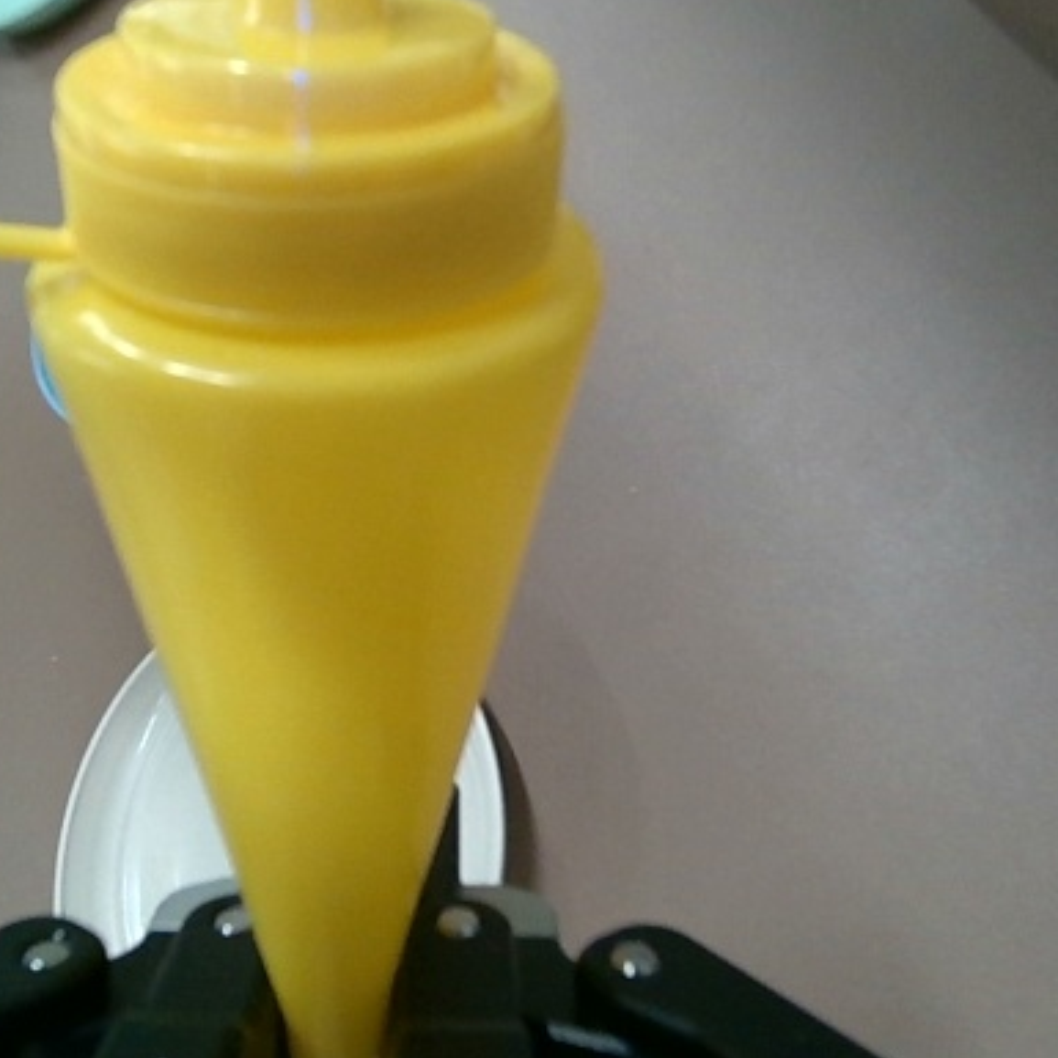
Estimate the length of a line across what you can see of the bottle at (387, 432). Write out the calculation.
Actual span ≈ 3.7 cm
Endpoints: (101, 498), (572, 391)
Span in the image = √((572 − 101)² + (498 − 391)²) = 483 px
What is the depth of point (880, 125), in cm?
40.9
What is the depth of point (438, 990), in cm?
10.4
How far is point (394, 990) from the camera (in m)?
0.11
